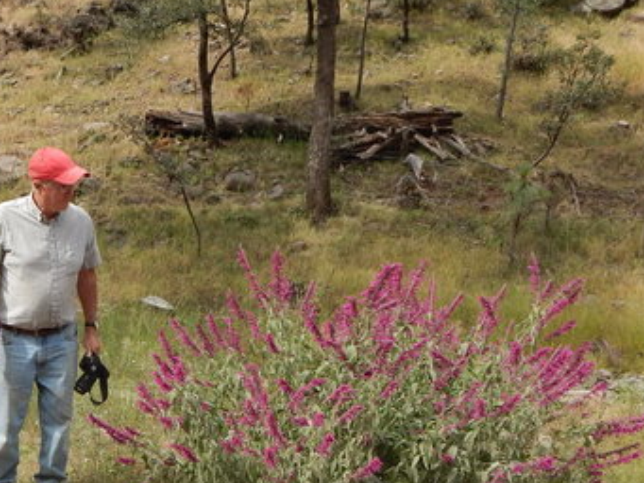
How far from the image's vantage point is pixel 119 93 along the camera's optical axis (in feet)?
78.6

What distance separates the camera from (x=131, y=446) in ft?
15.2

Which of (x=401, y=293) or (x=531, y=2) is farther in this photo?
(x=531, y=2)

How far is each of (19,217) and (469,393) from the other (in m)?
2.60

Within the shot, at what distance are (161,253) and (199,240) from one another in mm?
702

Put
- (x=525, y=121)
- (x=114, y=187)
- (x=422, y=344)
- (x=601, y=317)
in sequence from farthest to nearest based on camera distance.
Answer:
(x=525, y=121)
(x=114, y=187)
(x=601, y=317)
(x=422, y=344)

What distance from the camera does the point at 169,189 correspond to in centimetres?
1661

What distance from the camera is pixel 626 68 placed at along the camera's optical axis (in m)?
26.4

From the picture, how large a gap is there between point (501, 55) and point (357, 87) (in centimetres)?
670

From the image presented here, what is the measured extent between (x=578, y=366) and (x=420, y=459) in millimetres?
1072

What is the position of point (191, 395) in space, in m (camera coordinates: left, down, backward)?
(0.73, 0.86, -4.35)

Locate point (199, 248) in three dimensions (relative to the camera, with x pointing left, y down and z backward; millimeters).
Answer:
(2031, 125, -13052)

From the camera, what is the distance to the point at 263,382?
424 centimetres

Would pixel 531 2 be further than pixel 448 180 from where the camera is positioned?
Yes

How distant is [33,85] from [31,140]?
20.9 ft

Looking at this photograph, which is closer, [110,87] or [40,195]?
[40,195]

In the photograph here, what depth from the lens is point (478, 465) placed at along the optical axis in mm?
3984

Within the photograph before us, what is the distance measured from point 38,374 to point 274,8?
1119 inches

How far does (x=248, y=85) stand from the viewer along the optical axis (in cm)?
2443

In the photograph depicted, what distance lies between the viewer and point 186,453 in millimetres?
4419

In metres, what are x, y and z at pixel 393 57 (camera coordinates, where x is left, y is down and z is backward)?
(-2.36, -6.14, -27.96)

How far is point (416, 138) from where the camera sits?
19.7 metres

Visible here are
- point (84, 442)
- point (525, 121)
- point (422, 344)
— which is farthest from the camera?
point (525, 121)
